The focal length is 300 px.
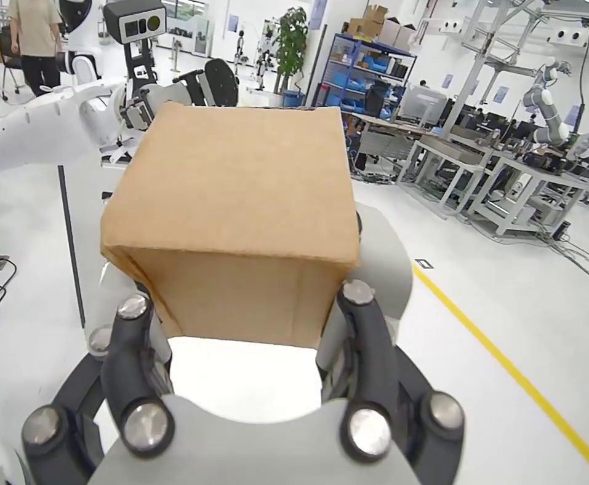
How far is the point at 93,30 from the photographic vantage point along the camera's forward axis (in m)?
1.85

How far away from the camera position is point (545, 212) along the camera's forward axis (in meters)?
3.82

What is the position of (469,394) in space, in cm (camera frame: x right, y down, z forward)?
(88.1, 77.6, 155.8)

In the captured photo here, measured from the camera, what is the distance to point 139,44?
14.63 inches

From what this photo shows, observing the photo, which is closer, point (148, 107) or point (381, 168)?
point (148, 107)

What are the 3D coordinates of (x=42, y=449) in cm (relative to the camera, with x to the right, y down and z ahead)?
(-5.4, 4.5, 5.7)

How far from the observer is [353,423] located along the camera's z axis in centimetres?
6.2

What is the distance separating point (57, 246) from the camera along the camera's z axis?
1.62 metres

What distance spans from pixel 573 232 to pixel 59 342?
6.09 meters

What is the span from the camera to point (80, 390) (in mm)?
73

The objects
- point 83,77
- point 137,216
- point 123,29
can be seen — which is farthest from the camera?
point 83,77

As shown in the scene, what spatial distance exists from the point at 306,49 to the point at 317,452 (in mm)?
6033

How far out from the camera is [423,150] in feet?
14.66

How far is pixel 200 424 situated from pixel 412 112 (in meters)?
4.63

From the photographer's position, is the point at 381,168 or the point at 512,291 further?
the point at 381,168

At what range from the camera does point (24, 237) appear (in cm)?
158.8

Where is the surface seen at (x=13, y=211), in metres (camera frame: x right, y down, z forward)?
(-1.845, -0.196, 1.735)

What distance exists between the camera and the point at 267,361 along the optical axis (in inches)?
25.01

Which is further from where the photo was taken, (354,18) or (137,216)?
(354,18)

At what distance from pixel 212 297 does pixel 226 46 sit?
7.21 metres

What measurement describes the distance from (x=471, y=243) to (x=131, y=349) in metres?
3.66

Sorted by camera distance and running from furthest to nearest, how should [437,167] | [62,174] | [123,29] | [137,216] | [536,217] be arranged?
[437,167] > [536,217] > [62,174] > [123,29] > [137,216]

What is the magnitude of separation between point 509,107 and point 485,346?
13.905 feet
